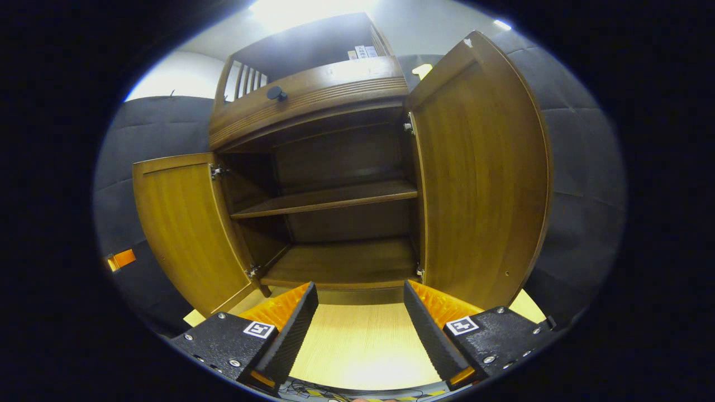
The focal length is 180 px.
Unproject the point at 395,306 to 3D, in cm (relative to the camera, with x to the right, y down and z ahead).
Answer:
(11.1, 34.1, 44.6)

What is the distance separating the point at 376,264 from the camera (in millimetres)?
550

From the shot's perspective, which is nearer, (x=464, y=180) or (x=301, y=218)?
(x=464, y=180)

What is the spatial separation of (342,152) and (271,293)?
0.694m

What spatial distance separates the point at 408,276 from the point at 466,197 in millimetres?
354

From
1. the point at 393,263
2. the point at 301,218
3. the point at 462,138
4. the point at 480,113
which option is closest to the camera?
the point at 480,113

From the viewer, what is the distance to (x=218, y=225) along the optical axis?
38.7cm

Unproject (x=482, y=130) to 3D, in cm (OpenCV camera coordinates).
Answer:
(11.4, -7.8, 12.1)

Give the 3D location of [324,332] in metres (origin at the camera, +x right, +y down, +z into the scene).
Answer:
(-0.096, 0.402, 0.372)

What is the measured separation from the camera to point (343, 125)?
20.64 inches

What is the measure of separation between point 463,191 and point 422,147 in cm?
14.4

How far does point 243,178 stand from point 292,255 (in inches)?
15.81

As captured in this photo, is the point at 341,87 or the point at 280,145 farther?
the point at 280,145

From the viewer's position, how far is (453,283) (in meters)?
0.228

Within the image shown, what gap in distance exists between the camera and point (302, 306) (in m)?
0.103

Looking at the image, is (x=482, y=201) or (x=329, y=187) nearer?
(x=482, y=201)

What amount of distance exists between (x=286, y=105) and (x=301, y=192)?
44.7 centimetres

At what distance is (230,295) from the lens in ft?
1.140

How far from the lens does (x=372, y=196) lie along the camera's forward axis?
1.250 feet

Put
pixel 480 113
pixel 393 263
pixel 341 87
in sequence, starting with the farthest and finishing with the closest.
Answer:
pixel 393 263
pixel 341 87
pixel 480 113

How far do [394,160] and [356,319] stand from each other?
2.044ft

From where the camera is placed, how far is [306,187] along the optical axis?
712 mm

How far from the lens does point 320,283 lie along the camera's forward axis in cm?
47.9
